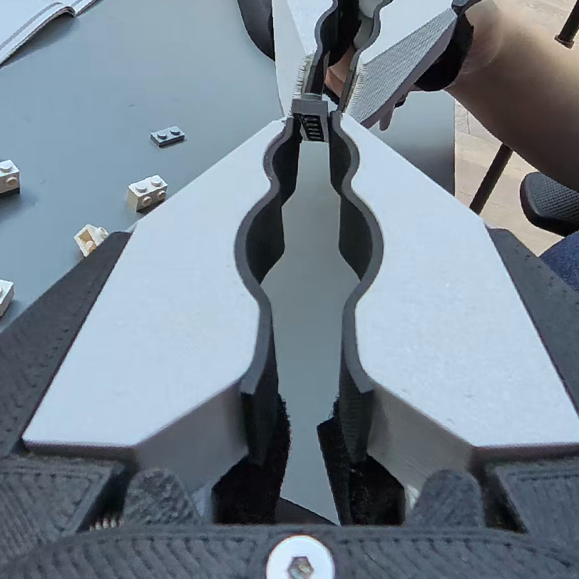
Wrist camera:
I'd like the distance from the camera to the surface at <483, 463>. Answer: 6.7 cm.
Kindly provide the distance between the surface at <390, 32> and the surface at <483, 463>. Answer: 14.1 cm.
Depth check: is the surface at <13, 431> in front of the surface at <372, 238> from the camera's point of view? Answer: Yes.
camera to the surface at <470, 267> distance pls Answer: 8.8 cm.
